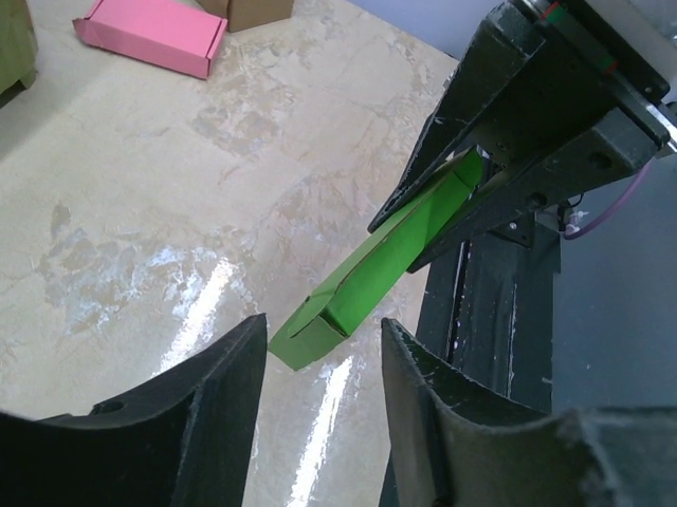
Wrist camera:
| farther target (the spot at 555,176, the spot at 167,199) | spot at 167,199 |
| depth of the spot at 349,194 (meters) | 0.460 |
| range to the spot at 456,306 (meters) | 0.434 |
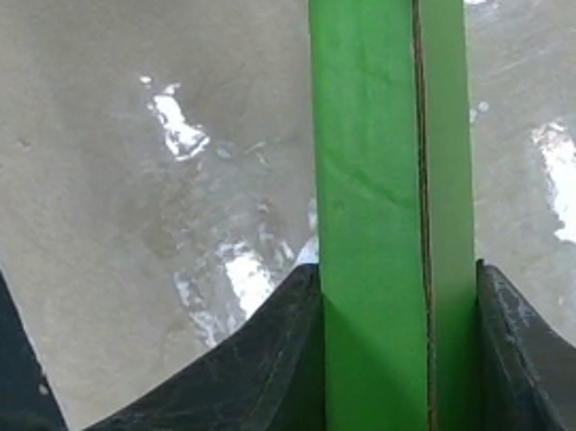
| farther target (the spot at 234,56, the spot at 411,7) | spot at 234,56 |
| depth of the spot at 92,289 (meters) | 0.221 |
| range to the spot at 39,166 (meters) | 0.223 |
